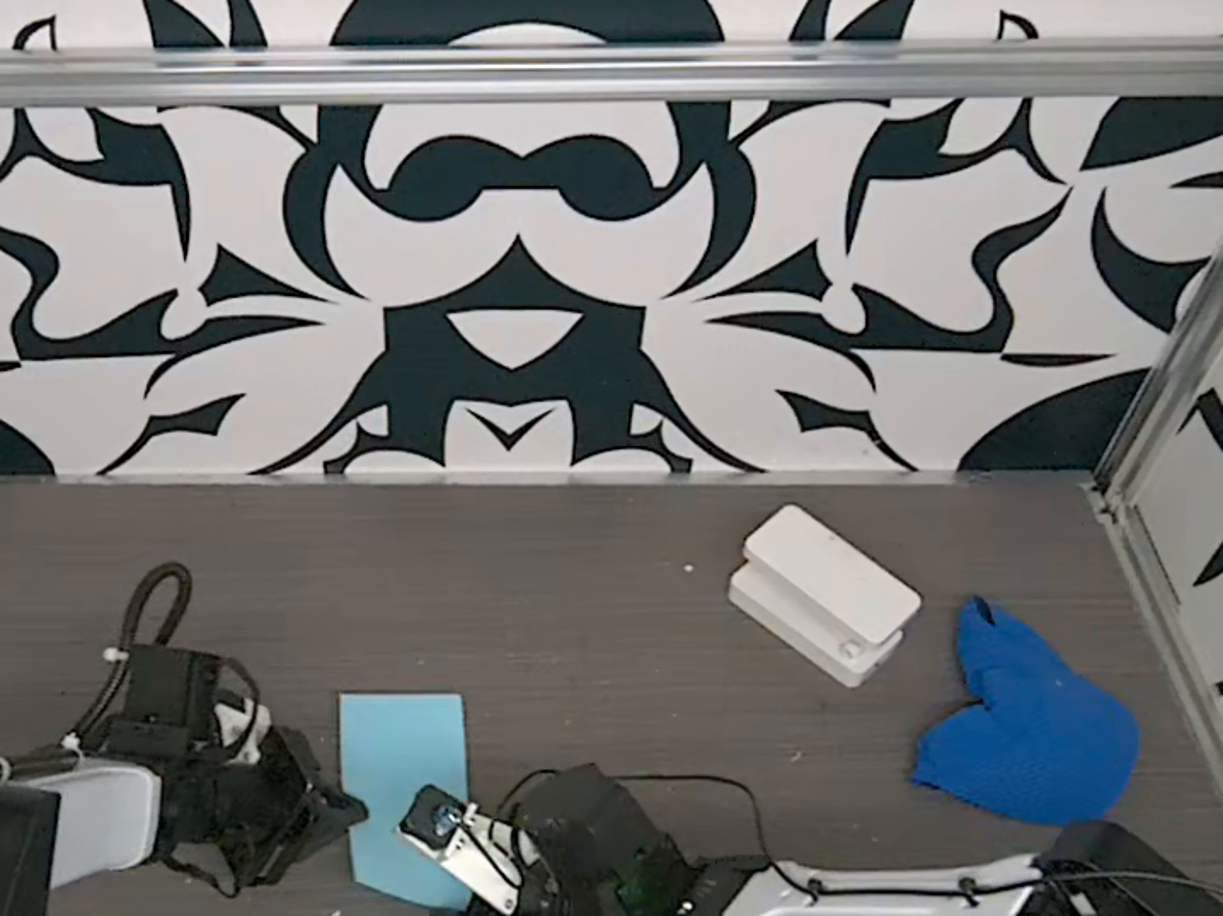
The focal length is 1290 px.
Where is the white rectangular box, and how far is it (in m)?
(826, 600), 1.071 m
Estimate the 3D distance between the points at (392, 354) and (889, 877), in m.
0.728
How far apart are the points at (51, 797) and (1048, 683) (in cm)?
83.0
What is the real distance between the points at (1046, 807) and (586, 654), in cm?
38.4
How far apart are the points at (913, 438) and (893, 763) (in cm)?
37.3
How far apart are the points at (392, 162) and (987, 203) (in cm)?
49.2
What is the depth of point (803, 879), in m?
0.660
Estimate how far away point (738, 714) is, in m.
1.081
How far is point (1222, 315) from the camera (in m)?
1.113
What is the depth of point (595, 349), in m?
1.174
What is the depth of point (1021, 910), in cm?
53.1
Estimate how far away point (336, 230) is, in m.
1.082
